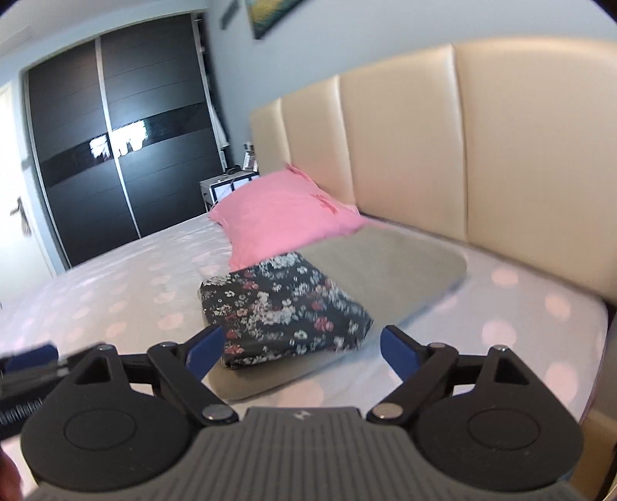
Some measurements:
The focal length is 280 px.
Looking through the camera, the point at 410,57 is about 570 mm away.
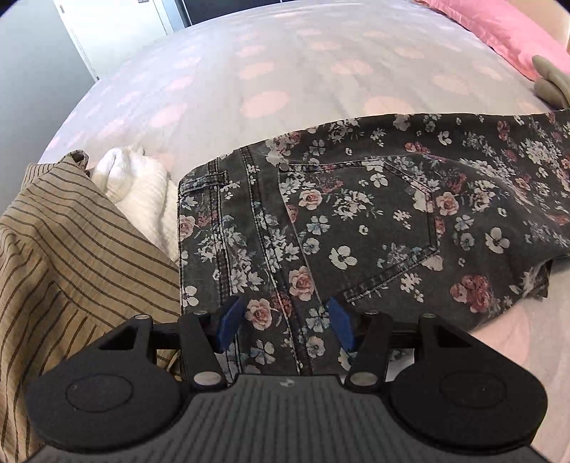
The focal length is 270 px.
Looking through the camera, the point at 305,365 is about 142 mm away.
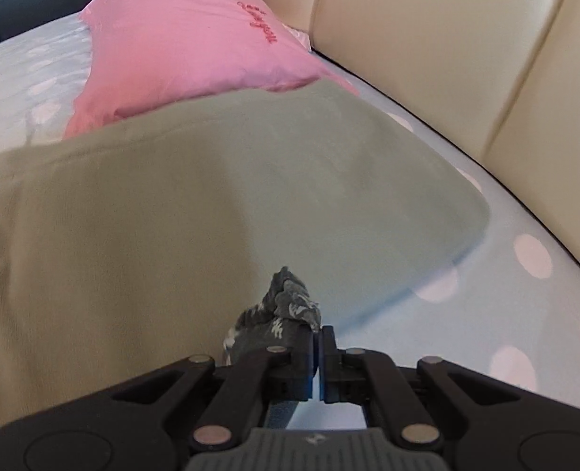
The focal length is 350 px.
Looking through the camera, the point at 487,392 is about 67 mm away.
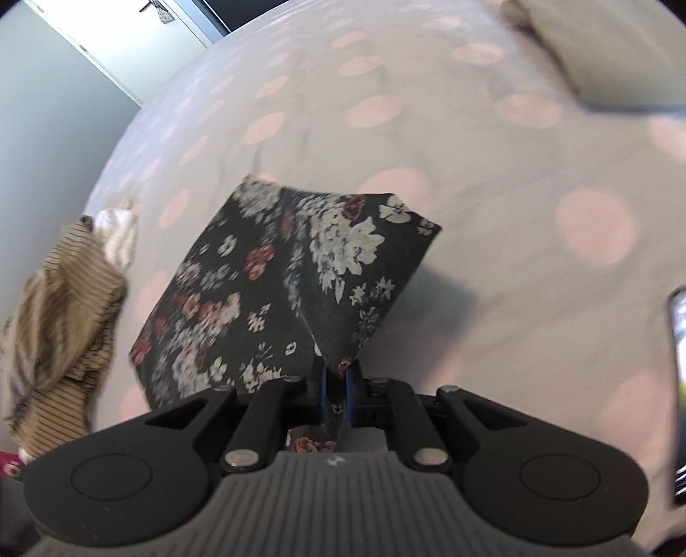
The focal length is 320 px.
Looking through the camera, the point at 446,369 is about 169 mm away.
